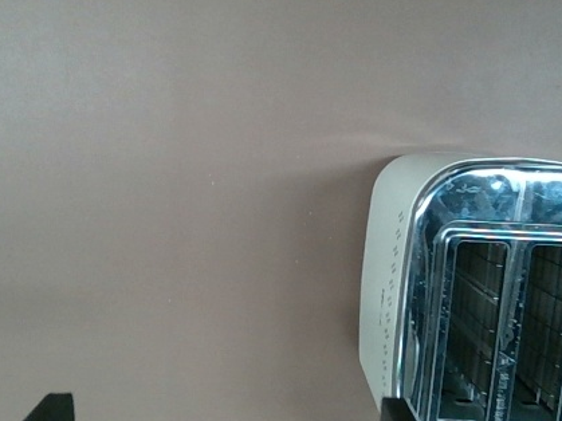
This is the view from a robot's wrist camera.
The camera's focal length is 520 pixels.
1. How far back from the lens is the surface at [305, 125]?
It's 0.530 m away.
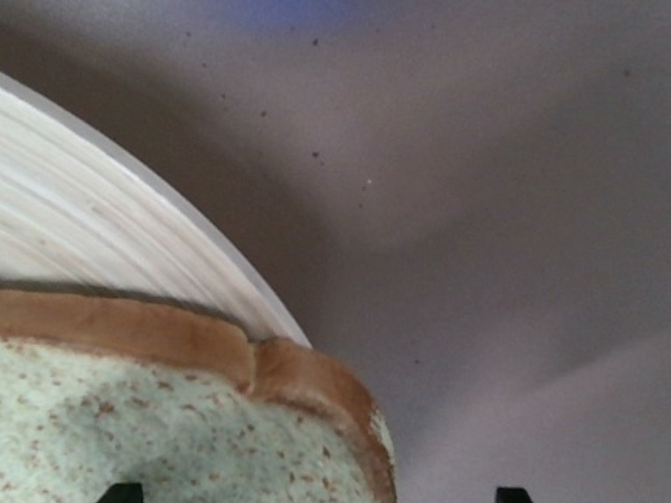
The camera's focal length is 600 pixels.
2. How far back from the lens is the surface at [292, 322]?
It's 0.142 m away.
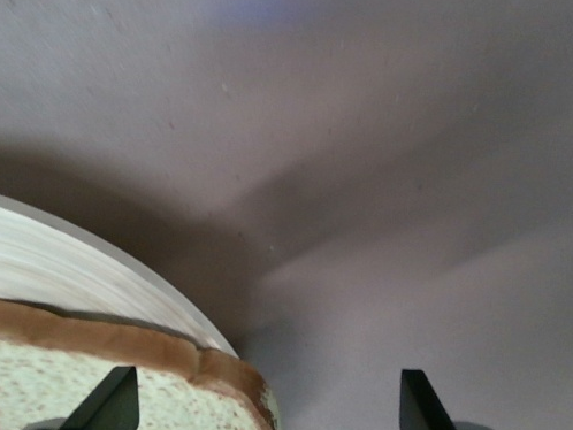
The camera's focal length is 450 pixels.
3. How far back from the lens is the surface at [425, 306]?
It's 0.239 m away.
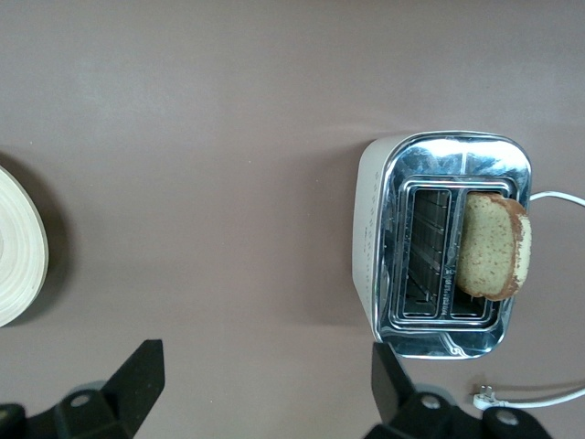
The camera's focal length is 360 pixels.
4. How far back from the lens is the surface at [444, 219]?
It's 0.368 m away.
